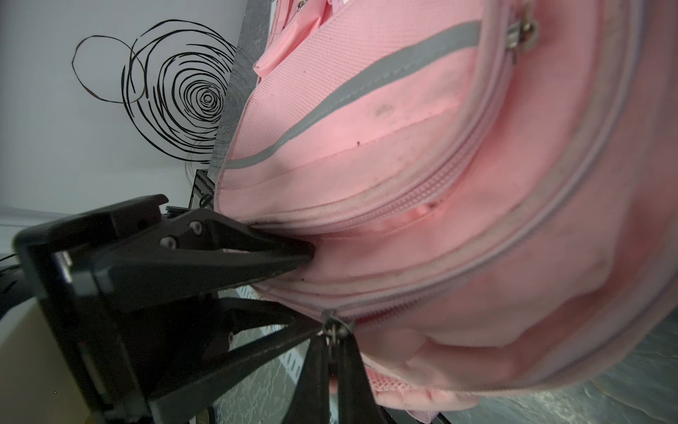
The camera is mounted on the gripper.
| the spot at (270, 84) z-depth | 6.7 inches |
| the bag seen at (440, 184) z-depth | 2.7 inches |
| distance between the spot at (453, 134) and the bag seen at (440, 184) | 0.5 inches |
| lens-to-spot at (117, 23) distance | 19.1 inches |
| nearer item, the spot at (466, 127) vs the spot at (170, 43) | the spot at (466, 127) |
